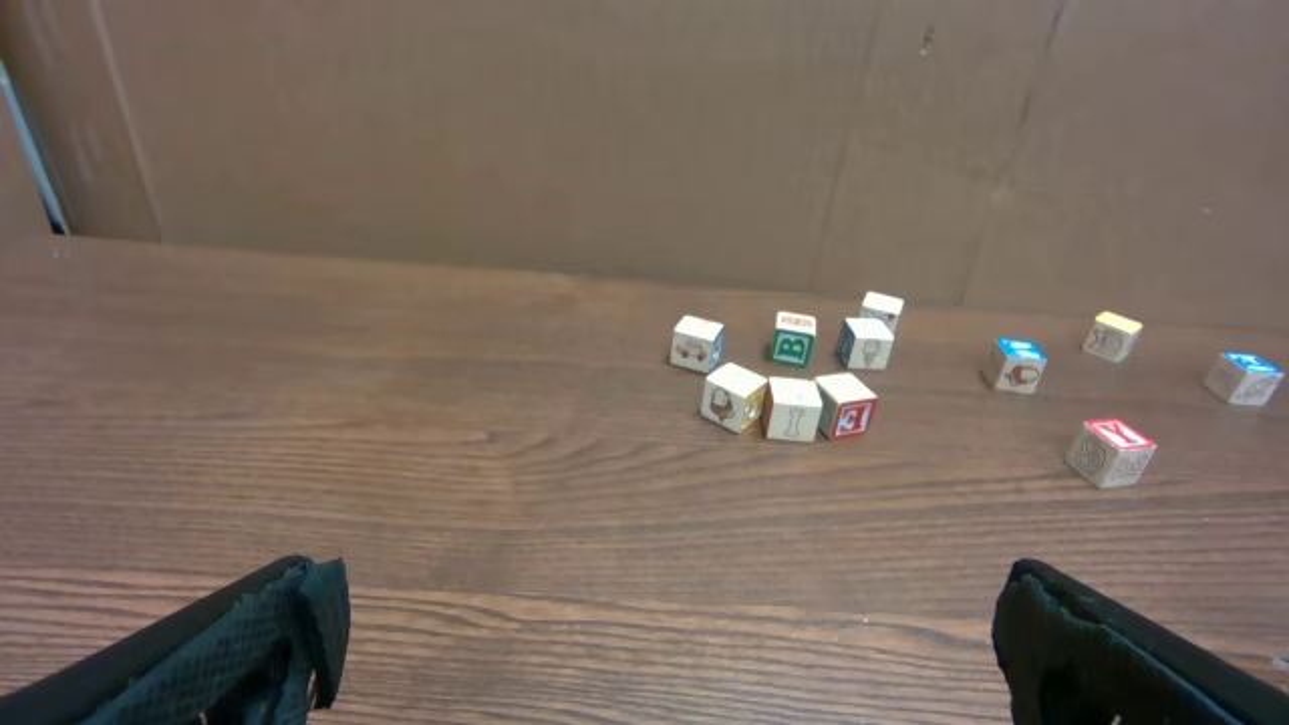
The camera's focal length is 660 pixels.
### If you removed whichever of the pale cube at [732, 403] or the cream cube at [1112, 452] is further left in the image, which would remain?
the cream cube

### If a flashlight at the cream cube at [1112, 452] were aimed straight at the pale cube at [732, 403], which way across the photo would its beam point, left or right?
left

